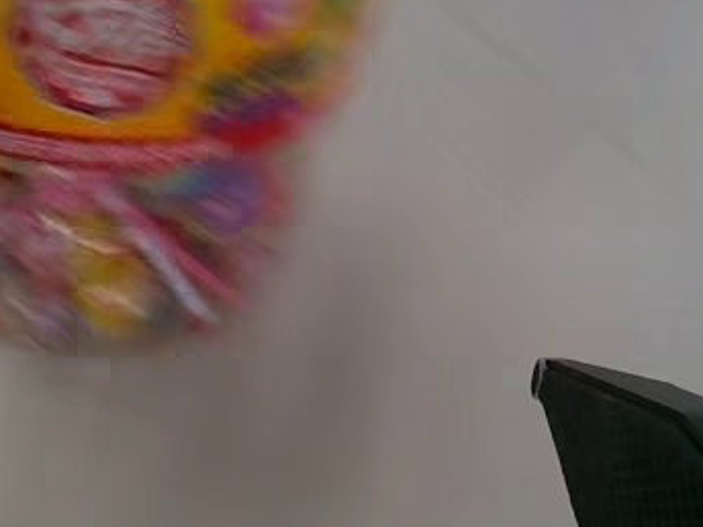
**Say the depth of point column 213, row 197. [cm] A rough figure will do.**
19 cm

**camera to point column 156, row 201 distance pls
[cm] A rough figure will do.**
18 cm

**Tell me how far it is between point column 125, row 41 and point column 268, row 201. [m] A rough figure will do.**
0.07 m

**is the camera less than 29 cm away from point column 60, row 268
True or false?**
true

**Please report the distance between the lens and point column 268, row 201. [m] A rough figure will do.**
0.21 m

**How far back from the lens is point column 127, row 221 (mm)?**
184 mm

